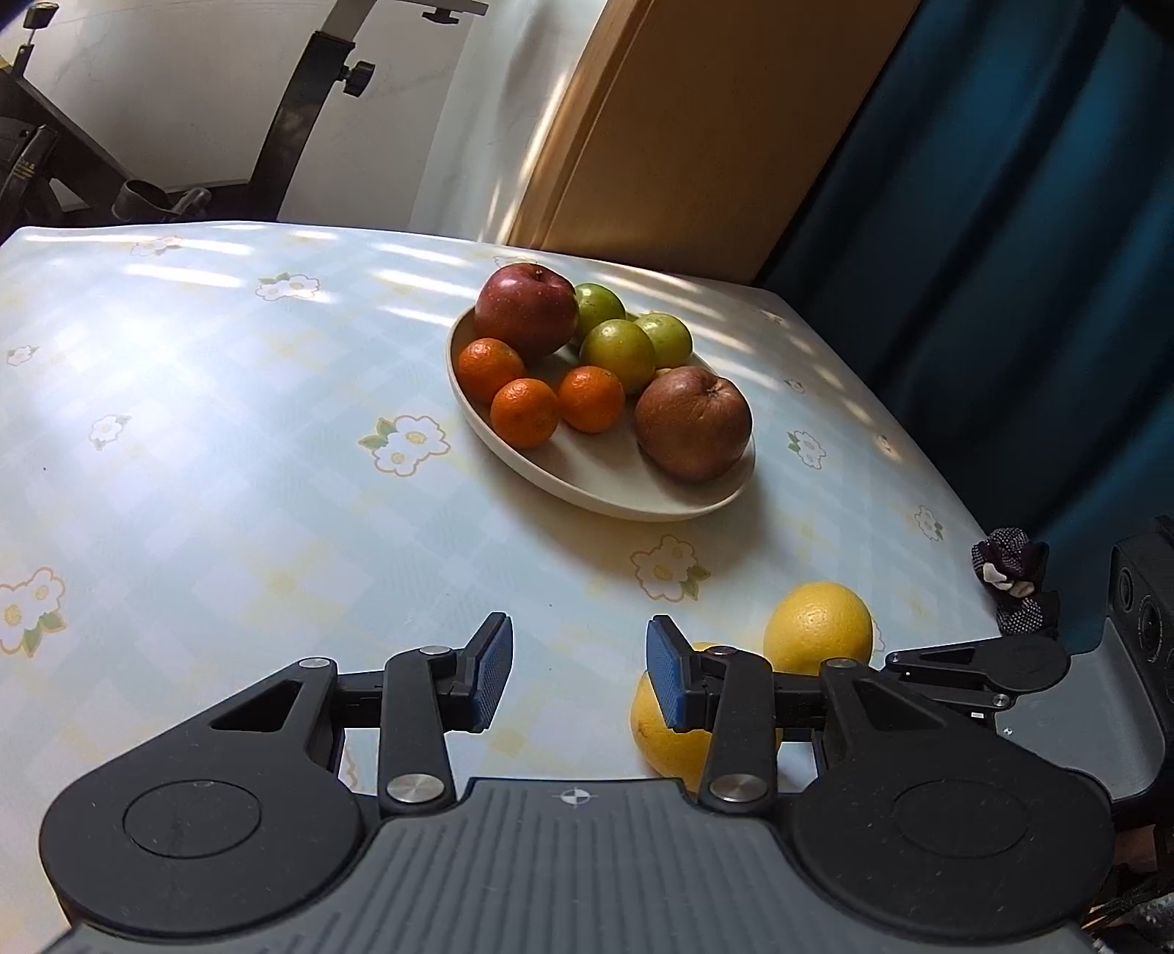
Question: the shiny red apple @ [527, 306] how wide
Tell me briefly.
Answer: The shiny red apple @ [527, 306] has a width of 0.060 m.

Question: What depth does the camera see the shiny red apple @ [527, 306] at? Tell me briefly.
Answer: In camera coordinates, the shiny red apple @ [527, 306] has a depth of 0.289 m.

